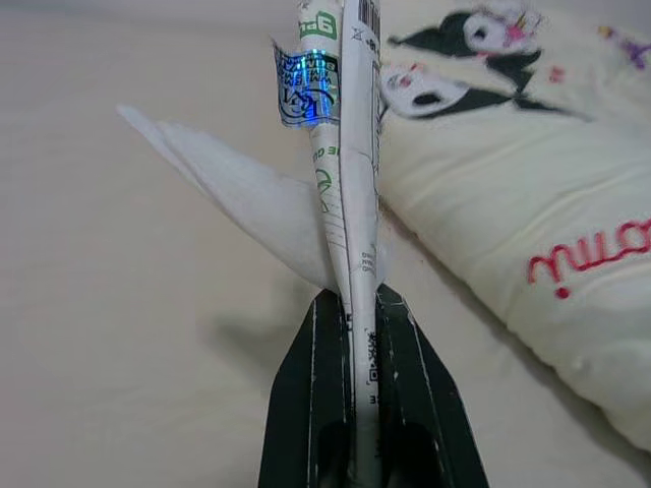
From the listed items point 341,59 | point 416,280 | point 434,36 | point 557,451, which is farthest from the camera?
point 434,36

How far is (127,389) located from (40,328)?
8.8cm

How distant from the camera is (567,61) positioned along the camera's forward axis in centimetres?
64.3

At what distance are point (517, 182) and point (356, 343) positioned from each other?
0.27 m

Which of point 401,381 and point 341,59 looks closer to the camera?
point 401,381

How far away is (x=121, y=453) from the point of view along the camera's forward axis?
22.8 cm

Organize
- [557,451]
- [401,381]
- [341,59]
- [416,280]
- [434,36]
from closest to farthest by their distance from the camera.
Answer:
[401,381] < [341,59] < [557,451] < [416,280] < [434,36]

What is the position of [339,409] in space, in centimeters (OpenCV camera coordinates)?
(0.2, 2.7, 6.5)

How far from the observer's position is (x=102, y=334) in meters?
0.29

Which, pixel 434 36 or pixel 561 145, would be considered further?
pixel 434 36

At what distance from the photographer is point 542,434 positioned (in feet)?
0.84

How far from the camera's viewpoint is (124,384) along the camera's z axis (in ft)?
0.85

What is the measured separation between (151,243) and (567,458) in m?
0.35

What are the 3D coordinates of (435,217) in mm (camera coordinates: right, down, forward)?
(91, -21, 352)

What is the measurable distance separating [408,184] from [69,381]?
302mm

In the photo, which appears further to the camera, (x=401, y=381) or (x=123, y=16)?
(x=123, y=16)

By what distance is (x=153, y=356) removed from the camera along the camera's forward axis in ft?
0.91

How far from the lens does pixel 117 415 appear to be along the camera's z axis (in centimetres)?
24.5

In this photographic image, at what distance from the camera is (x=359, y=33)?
121mm

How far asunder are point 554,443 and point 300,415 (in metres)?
0.26

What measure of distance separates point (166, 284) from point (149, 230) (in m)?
0.07

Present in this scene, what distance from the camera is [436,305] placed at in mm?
329

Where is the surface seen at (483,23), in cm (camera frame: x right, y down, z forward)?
(26.2, -37.1, 69.3)
